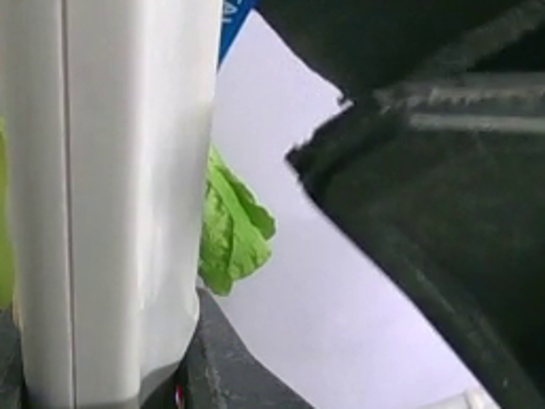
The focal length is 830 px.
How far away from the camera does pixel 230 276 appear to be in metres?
0.723

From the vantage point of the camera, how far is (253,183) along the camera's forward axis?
834 mm

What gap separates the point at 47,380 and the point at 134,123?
3.4 cm

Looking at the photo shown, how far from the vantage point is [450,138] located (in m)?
0.079

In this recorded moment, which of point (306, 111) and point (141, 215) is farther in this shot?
point (306, 111)

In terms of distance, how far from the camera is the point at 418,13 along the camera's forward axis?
0.140 meters

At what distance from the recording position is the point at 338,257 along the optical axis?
0.841 metres

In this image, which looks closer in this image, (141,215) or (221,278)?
(141,215)

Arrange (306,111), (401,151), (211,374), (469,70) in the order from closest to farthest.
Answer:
(401,151) → (211,374) → (469,70) → (306,111)

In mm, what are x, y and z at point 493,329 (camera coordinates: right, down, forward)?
(28, 16, 110)

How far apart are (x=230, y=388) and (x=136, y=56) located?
4.6 cm

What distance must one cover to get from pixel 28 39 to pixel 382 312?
80.1cm

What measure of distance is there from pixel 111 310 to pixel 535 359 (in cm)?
6.4

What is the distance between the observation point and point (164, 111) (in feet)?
0.246

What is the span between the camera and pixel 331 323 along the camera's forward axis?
2.798 feet

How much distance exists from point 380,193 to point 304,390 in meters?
0.808

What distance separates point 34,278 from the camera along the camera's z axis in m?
0.081

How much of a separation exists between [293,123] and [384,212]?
2.443ft

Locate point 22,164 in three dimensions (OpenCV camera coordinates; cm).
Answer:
(-2.3, -0.4, 7.3)

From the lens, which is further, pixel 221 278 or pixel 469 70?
pixel 221 278

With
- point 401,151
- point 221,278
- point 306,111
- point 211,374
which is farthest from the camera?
point 306,111

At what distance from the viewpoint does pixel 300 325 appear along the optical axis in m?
0.855

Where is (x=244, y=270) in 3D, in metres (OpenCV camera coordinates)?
(-0.025, 0.057, 0.729)
